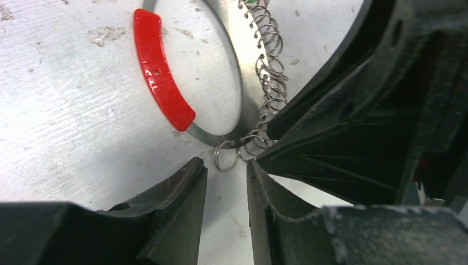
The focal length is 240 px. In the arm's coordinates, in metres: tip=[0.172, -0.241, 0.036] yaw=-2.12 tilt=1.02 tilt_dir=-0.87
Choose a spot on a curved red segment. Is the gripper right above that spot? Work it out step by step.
Curved red segment: at (179, 113)
Going straight down, the gripper lands at: (208, 160)
Offset right in the image: about -0.023 m
Offset up in the image: about 0.033 m
Image right, in the arm's axes = (cos(yaw), sin(yaw)) = (cos(-2.12), sin(-2.12)) = (-0.522, -0.853)
Image up, in the arm's axes = (-sin(yaw), cos(yaw)) = (0.853, -0.522)
Move = offset right * image right + offset up * image up = -0.023 * (-0.522, -0.853) + 0.033 * (0.853, -0.522) = (0.040, 0.002) m
New position = tip + move = (0.172, -0.241) + (0.040, 0.002) = (0.212, -0.239) m
Length of the move = sqrt(0.040^2 + 0.002^2) = 0.040 m
Lined up (within 0.02 m)? 0.040 >= 0.02, so no
